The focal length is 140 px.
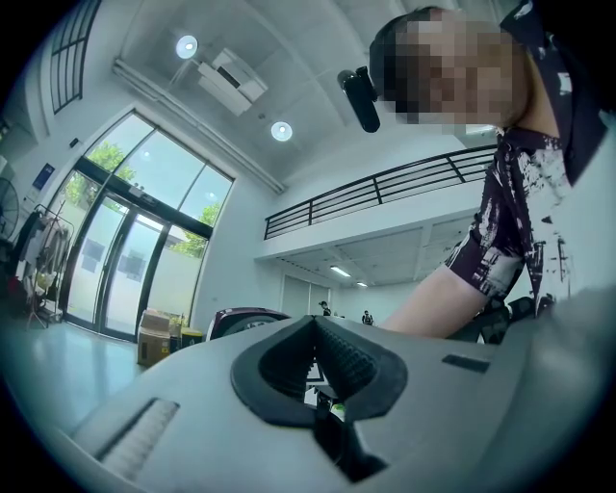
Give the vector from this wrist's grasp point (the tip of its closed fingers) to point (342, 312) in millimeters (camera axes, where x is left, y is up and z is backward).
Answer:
(-1638, -3392, -6887)

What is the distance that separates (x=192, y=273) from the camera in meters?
2.652

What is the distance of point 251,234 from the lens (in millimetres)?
3868

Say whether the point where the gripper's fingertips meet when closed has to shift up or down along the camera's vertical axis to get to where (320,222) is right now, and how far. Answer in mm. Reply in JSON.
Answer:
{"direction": "up", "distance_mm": 512}

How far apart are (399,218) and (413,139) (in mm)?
2327

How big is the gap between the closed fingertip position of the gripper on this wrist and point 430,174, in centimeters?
324.3

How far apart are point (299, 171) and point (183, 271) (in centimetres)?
406.9

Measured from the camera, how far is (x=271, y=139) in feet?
12.820

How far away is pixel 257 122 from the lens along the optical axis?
3.373 metres

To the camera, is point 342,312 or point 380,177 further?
point 342,312

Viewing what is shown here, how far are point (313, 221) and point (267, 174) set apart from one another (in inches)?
89.72

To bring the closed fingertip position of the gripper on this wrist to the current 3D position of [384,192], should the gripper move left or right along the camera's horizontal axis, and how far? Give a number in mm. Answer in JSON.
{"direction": "right", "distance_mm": 1440}

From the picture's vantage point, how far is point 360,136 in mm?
3386

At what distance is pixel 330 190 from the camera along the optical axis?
342.9cm

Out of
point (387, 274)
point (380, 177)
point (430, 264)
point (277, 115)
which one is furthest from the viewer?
point (387, 274)

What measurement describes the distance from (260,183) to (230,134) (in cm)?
175.6

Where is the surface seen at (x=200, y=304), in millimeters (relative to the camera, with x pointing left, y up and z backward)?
(2250, -1226, -2471)

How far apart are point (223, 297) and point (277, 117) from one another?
194.03 inches

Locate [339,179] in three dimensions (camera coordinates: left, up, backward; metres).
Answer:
(-0.721, 1.625, -3.382)

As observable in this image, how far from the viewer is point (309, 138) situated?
3.951m

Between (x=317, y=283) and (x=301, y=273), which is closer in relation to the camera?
(x=301, y=273)

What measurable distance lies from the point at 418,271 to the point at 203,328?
251.03 inches

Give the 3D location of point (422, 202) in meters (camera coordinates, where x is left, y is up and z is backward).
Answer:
(-1.742, 0.665, -1.897)

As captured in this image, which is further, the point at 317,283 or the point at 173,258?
the point at 317,283

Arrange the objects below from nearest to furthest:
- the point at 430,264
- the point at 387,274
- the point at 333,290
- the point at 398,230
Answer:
the point at 398,230
the point at 430,264
the point at 387,274
the point at 333,290

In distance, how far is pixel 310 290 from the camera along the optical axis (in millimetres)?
5733

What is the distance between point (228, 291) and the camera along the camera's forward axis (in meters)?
3.027
